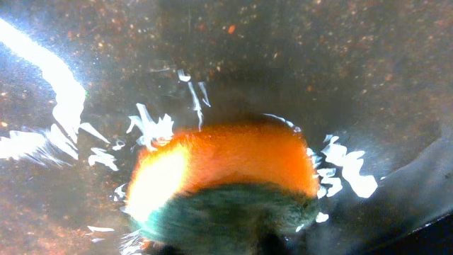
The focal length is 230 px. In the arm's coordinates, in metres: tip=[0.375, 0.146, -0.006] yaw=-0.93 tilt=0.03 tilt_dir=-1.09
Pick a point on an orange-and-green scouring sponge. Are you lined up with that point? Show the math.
Orange-and-green scouring sponge: at (224, 188)
Where the gripper would land: (224, 208)
Gap right in the image ≈ 0.000 m
Gap up in the image ≈ 0.028 m
Image right, in the arm's axes = (cos(yaw), sin(yaw)) = (cos(-0.93), sin(-0.93)) = (0.598, -0.802)
Image up, in the arm's axes = (-sin(yaw), cos(yaw)) = (0.802, 0.598)
Move = gap right × image right + gap up × image up = 0.000 × (0.598, -0.802) + 0.028 × (0.802, 0.598) = (0.022, 0.017) m
Goal = tip + move = (0.375, 0.146) + (0.022, 0.017) = (0.397, 0.163) m
Length of the move = √(0.022² + 0.017²) = 0.028 m
Lined up (within 0.02 m)? 0.028 ≥ 0.02, so no
